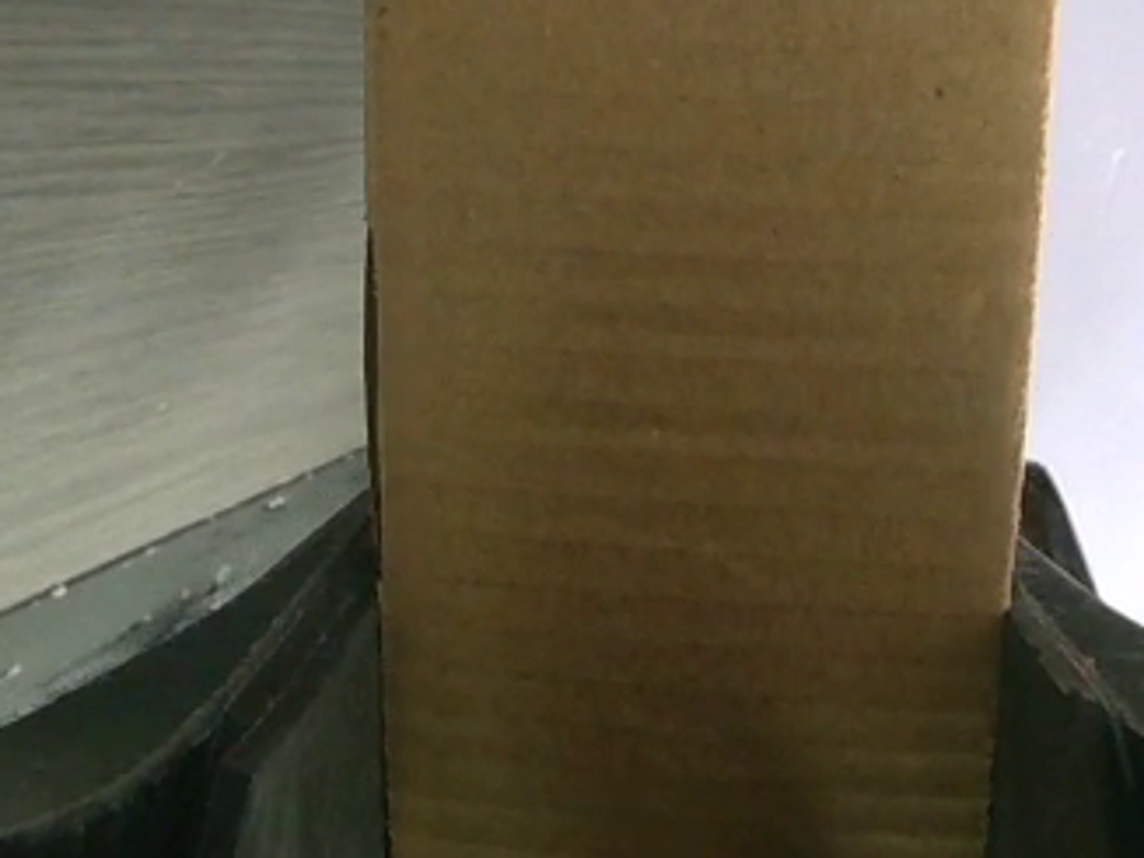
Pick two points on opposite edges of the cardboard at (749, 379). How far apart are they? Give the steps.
Real span ≈ 5.3 cm
Edges: (374, 368), (1024, 388)
Span in the image = √((1024 − 374)² + (388 − 368)²) = 650 px
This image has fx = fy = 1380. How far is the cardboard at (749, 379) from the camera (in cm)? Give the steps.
Distance = focal length × real span / span in the image = 1380 × 5.3 / 650 = 11.3 cm
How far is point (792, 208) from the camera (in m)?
0.11
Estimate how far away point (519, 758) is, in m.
0.12
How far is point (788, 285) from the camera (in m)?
0.11
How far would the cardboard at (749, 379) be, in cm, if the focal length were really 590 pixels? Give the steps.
Distance = focal length × real span / span in the image = 590 × 5.3 / 650 = 4.8 cm
